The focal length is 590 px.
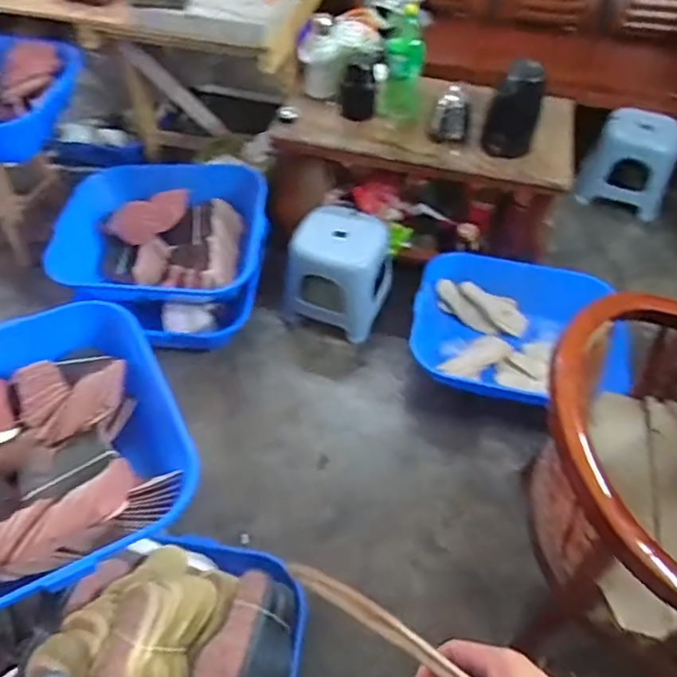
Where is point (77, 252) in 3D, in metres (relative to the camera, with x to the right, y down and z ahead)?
(-0.823, -0.273, 1.852)

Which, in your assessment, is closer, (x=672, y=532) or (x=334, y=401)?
(x=672, y=532)

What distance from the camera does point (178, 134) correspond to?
2.42m

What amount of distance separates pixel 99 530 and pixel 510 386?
119.0 cm

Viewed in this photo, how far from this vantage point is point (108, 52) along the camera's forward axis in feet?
7.03

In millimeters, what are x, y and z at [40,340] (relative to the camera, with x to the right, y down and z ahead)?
(-671, 4, 1321)

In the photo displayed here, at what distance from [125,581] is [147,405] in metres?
0.36

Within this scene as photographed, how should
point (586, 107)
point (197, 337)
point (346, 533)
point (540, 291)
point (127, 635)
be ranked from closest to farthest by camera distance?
point (127, 635) < point (346, 533) < point (197, 337) < point (540, 291) < point (586, 107)

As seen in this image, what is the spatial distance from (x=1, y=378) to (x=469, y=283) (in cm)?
140.0

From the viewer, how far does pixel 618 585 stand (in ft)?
3.35

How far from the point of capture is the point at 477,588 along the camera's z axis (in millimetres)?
1448

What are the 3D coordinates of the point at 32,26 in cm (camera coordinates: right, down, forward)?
(-112.4, -114.4, 215.4)

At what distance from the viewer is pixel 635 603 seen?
1004 mm

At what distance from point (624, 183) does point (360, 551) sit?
6.132 feet

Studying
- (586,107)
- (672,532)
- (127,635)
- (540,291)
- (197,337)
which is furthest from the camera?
(586,107)

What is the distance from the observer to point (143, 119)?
2.38m

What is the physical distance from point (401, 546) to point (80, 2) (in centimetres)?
195.8

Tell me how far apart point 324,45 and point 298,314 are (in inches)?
34.09

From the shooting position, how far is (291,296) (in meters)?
1.90

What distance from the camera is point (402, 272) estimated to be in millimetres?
2338

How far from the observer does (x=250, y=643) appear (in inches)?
41.03

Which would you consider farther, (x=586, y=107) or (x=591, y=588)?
(x=586, y=107)

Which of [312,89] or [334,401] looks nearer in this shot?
[334,401]
